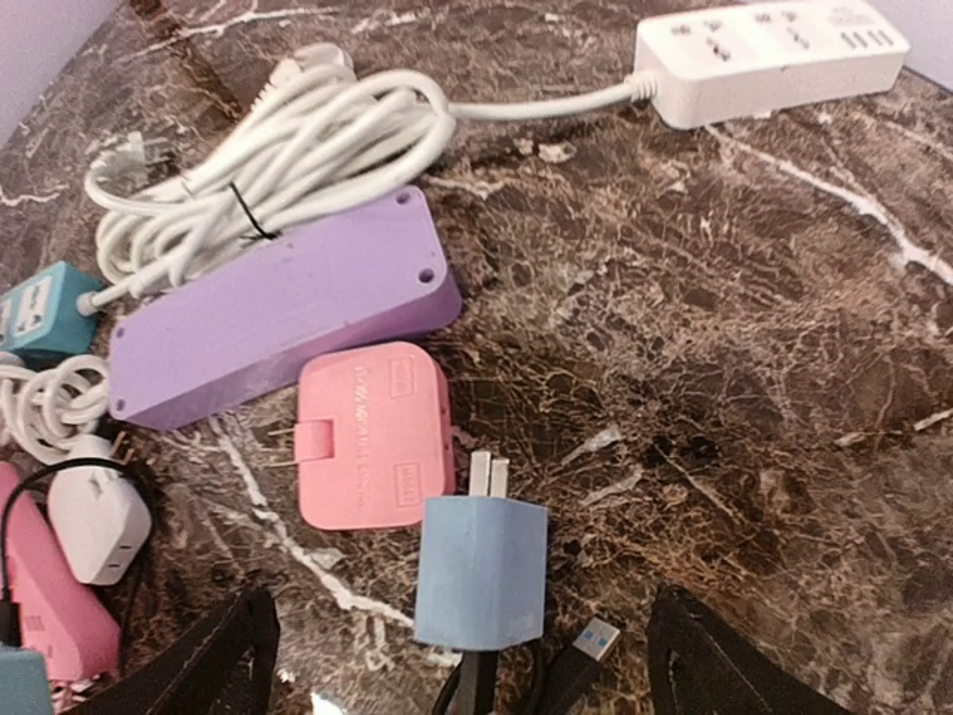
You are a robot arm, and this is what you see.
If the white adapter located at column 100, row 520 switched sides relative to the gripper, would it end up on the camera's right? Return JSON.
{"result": "yes"}
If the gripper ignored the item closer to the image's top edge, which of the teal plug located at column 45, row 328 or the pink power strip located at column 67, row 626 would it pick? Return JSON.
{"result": "the pink power strip"}
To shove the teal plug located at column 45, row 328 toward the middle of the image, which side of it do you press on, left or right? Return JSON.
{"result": "left"}
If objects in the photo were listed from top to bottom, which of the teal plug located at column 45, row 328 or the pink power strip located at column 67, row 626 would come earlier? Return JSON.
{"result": "the teal plug"}
